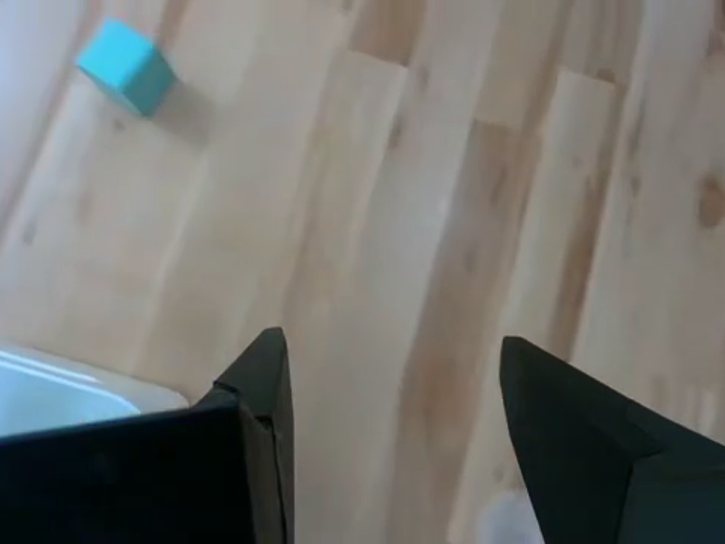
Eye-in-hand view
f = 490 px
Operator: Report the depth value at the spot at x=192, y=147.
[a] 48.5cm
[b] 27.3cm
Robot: [b] 27.3cm
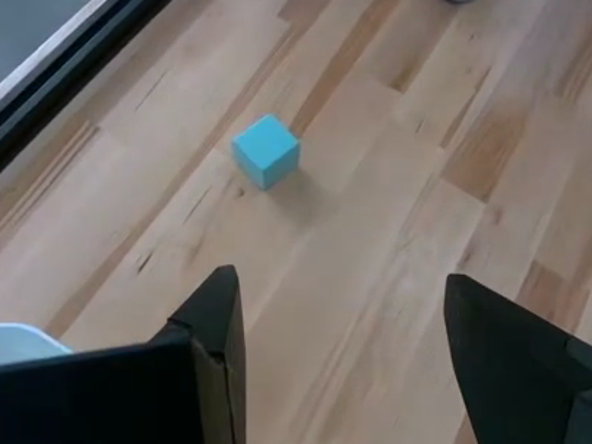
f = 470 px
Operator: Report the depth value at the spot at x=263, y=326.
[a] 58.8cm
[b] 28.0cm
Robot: [b] 28.0cm
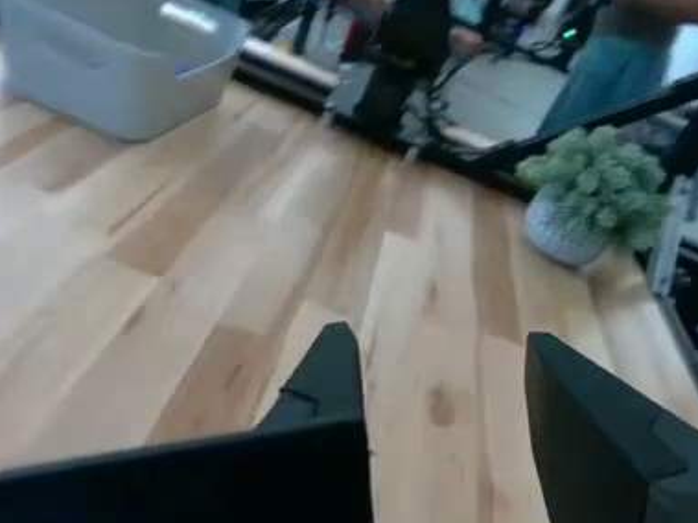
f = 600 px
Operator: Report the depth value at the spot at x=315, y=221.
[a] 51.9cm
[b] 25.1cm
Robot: [a] 51.9cm
